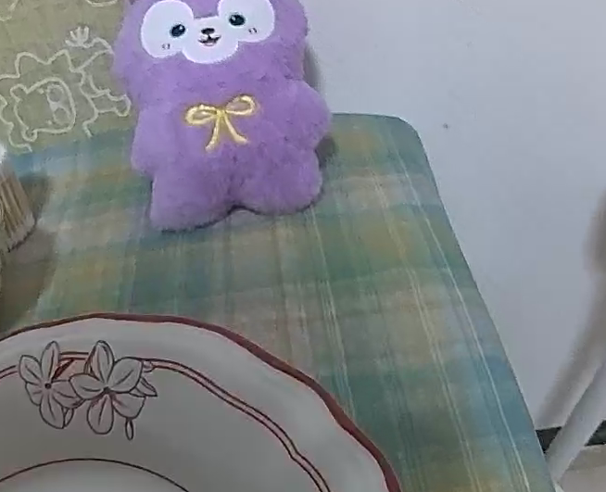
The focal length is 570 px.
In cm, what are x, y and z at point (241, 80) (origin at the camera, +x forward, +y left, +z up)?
(35.9, 3.9, 10.9)

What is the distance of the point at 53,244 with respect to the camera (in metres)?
0.395

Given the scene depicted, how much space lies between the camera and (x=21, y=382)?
0.136m

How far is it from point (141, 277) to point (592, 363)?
2.348 ft

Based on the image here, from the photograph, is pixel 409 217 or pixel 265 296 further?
pixel 409 217

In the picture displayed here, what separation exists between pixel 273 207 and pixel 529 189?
329 mm

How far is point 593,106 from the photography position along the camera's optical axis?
51.7 centimetres

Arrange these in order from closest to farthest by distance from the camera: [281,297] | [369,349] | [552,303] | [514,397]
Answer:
[514,397]
[369,349]
[281,297]
[552,303]

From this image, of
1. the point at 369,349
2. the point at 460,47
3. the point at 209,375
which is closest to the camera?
the point at 209,375

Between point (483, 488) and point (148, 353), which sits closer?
point (148, 353)

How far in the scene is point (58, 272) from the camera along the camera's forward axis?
0.369 metres

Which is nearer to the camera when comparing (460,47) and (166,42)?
(166,42)

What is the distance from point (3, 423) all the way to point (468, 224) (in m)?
0.546

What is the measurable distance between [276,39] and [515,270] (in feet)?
1.393

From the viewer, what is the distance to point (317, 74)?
19.22 inches

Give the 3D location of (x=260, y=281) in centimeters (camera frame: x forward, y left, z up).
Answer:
(34.2, 2.5, -2.1)

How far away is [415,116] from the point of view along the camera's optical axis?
1.710 ft

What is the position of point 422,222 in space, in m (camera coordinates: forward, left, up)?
(0.378, -0.079, 0.017)

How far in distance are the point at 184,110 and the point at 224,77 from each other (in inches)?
1.29

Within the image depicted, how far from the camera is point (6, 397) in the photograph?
5.31 inches

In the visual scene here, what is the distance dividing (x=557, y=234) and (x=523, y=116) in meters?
0.169

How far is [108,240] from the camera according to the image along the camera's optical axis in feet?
1.276

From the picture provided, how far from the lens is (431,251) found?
1.162ft
